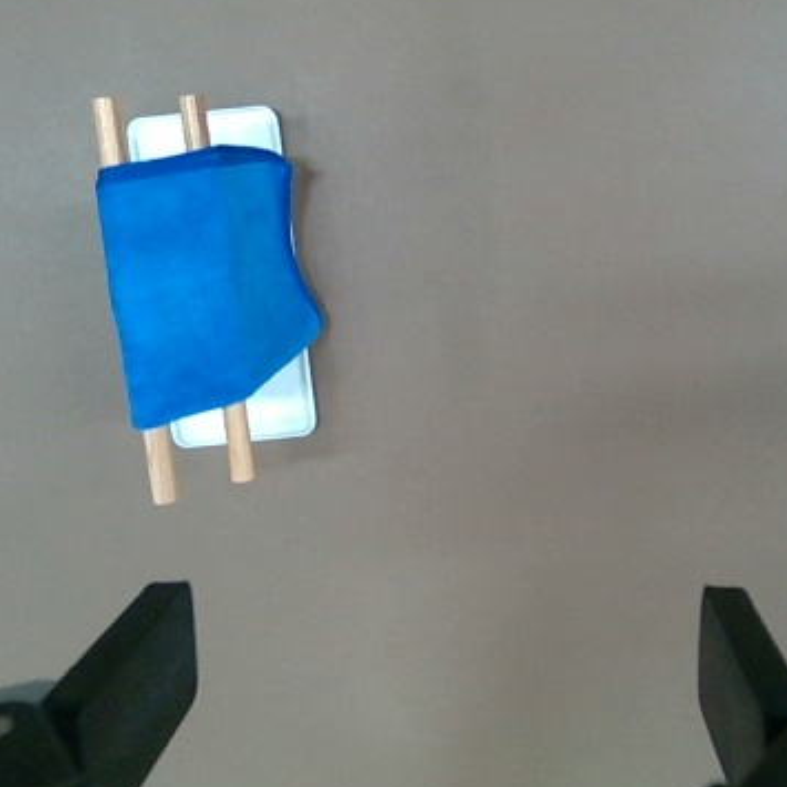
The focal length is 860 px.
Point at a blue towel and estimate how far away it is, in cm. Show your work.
Position in the image: (216, 309)
Endpoints: (185, 154), (233, 402)
Apparent size = √((233 - 185)² + (402 - 154)²) = 253 px
Physical size ≈ 15.2 cm
Distance = focal length × physical size / apparent size = 860 × 15.2 / 253 = 51.7 cm
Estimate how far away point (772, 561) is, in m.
0.67
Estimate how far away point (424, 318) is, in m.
0.64
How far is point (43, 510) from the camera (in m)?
0.64
